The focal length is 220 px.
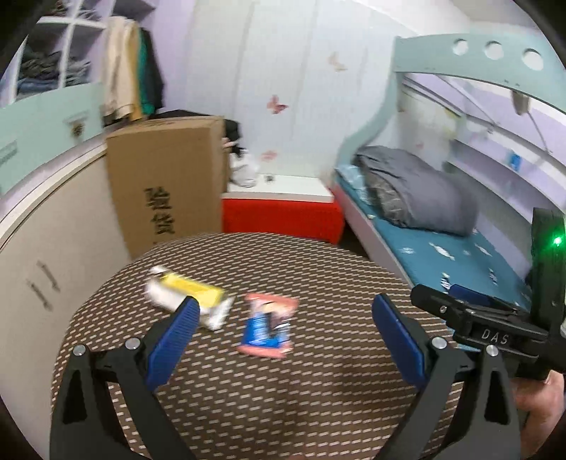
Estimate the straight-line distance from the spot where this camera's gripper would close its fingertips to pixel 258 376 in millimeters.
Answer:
131

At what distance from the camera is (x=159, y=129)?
58.3cm

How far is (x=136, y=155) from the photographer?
0.615 metres

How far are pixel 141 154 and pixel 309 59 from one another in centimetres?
116.1

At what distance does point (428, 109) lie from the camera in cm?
128.6

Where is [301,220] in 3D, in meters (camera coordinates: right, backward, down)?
(0.108, -1.357, -0.098)

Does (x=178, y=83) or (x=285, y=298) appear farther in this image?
(x=178, y=83)

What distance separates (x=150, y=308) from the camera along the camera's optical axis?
231 millimetres

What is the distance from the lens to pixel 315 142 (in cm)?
142.2

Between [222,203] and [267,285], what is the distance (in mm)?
937

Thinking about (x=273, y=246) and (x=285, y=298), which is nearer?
(x=285, y=298)

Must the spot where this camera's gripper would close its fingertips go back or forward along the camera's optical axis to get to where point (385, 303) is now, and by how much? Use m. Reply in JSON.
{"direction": "back", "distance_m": 0.035}

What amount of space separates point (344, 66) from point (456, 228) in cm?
131.3

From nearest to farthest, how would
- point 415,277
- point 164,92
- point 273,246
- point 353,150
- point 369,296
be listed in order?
1. point 369,296
2. point 273,246
3. point 415,277
4. point 164,92
5. point 353,150

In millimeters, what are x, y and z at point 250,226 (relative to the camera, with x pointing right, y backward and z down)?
(-204, -1315, -61)

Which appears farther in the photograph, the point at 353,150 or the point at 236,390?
the point at 353,150

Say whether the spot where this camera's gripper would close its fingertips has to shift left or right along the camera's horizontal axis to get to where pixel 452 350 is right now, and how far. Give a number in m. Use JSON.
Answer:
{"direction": "right", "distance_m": 0.065}

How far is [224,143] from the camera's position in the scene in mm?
1070

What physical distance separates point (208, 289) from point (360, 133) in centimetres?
156.3

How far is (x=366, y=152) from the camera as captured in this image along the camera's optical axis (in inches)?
54.47

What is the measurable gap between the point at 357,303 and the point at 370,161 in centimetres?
126.5

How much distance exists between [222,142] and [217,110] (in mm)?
462

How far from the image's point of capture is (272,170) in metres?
1.503

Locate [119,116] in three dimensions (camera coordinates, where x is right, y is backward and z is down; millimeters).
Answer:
(-722, -640, -524)

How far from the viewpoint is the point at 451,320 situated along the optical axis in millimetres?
104

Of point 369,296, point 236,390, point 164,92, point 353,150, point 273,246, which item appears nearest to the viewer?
point 236,390

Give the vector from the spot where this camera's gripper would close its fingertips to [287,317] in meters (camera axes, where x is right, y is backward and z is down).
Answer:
(0.004, -0.115, 0.061)
